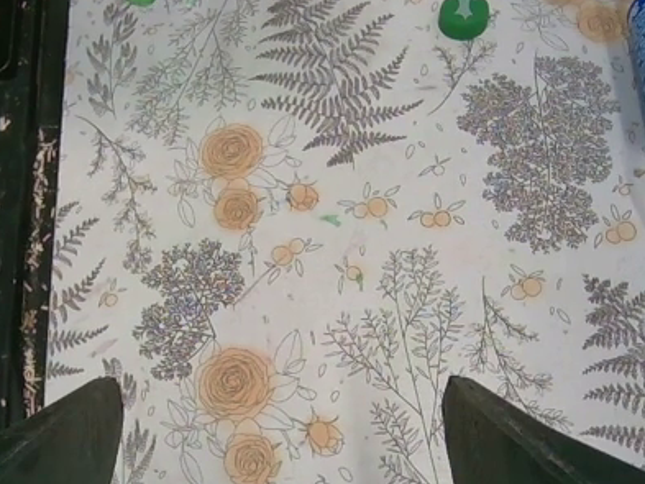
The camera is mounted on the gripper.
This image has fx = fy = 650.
Judged from the camera's view, is the sentence 'the green cap near [463, 9] is not on the gripper's left' false or true?
true
If the green cap near [463, 9] were shoved to the right across the picture, would it head toward the middle or the edge?
the edge
